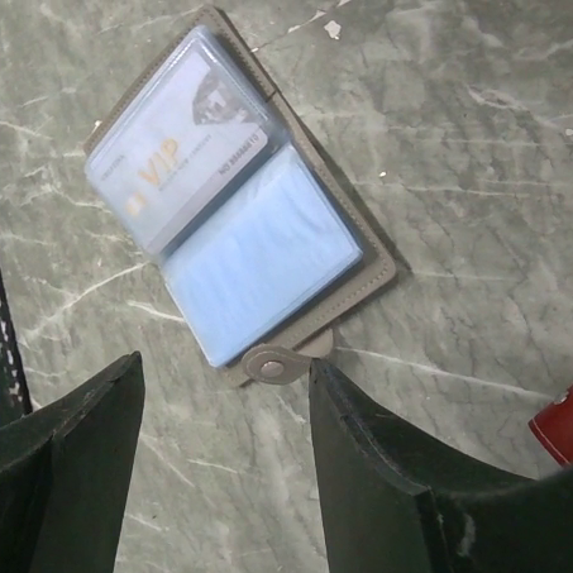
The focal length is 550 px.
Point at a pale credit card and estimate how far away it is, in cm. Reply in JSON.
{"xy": [191, 133], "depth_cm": 25.7}
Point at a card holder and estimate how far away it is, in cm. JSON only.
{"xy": [276, 258], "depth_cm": 24.5}
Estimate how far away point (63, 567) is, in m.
0.085
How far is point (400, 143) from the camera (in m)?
0.228
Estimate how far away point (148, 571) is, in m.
0.326
